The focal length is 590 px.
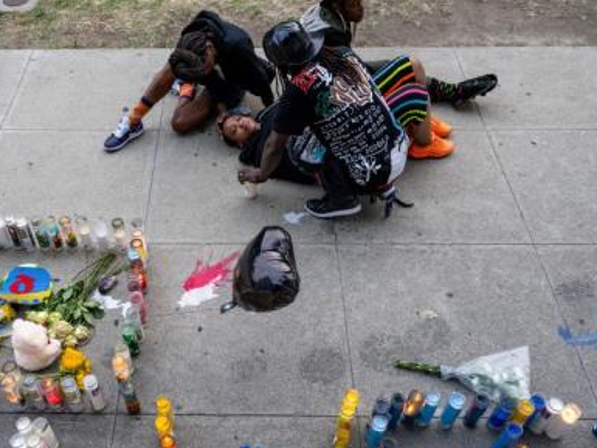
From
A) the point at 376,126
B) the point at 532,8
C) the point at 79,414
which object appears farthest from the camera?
the point at 532,8

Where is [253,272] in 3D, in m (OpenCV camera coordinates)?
(-0.21, 0.23, 2.79)

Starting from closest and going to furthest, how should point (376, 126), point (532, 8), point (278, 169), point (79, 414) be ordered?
1. point (79, 414)
2. point (376, 126)
3. point (278, 169)
4. point (532, 8)

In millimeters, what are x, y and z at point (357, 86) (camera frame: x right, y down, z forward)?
(358, -855, 3807)

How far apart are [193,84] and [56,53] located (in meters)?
1.79

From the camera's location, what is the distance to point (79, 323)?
140 inches

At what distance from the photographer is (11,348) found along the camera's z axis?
11.3 feet

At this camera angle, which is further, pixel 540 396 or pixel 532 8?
pixel 532 8

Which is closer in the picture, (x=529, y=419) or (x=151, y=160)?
(x=529, y=419)

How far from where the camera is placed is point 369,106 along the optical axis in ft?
12.7

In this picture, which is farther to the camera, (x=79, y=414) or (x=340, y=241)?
(x=340, y=241)

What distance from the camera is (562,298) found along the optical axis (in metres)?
4.02

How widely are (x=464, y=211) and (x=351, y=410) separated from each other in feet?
7.09

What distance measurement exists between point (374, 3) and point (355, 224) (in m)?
3.52

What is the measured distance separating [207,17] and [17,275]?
2.50m

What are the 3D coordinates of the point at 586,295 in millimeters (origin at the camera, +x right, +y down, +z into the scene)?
(1847, 467, 4043)

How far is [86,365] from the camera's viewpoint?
3.28m

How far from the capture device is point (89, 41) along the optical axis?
20.3 feet

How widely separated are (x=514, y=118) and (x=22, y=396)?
4540 millimetres

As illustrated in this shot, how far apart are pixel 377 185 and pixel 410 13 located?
3.37 m

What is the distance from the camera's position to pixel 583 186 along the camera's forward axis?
485 cm

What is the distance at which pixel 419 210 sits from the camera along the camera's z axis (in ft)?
15.0

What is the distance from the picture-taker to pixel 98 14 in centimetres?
657
